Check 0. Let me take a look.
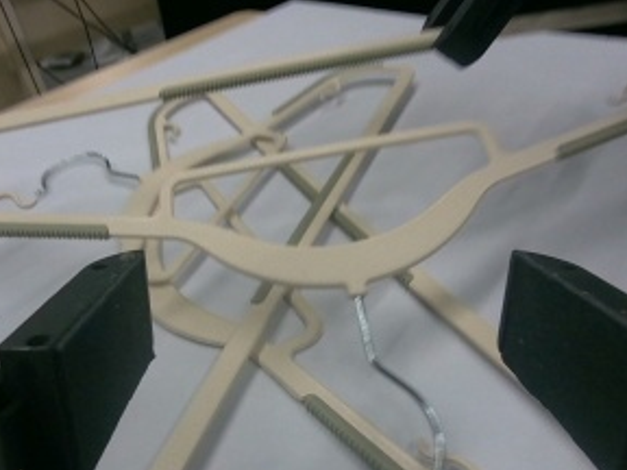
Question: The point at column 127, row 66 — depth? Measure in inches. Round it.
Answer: 21 inches.

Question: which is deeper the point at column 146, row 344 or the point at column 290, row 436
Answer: The point at column 290, row 436.

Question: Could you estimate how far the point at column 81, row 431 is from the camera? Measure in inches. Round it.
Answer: 3 inches.

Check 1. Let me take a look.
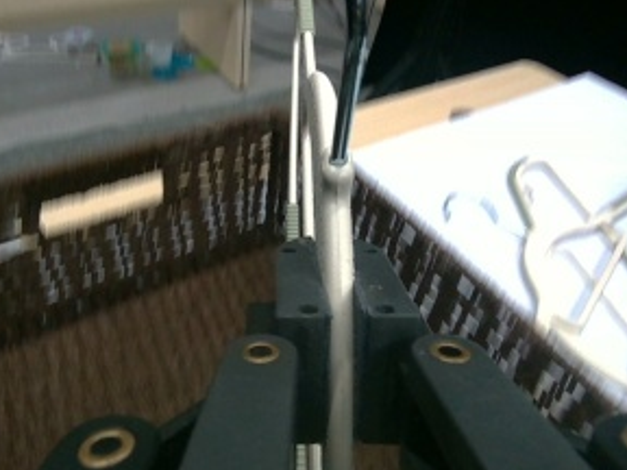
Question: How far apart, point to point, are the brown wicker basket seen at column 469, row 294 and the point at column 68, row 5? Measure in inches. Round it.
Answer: 60 inches.

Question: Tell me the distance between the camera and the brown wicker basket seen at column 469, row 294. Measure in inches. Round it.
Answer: 10 inches.

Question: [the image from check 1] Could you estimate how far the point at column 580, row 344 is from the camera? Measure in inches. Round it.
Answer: 15 inches.

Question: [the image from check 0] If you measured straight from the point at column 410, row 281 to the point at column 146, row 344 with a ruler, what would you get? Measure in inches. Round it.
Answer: 6 inches.

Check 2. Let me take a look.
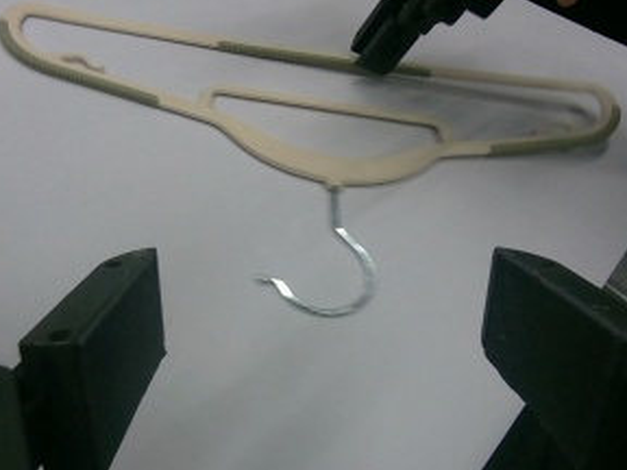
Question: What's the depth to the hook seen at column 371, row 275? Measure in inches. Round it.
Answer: 9 inches.

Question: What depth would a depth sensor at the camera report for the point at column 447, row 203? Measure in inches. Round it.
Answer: 11 inches.

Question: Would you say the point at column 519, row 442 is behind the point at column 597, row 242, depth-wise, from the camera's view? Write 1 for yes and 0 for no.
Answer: 0

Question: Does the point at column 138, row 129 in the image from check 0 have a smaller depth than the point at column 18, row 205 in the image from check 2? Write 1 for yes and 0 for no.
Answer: 0

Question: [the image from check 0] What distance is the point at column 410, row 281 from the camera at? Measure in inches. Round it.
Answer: 9 inches.

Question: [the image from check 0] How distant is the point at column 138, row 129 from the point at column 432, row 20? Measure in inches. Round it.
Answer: 10 inches.

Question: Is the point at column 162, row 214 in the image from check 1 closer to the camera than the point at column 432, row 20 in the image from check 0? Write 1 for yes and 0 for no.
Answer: 0

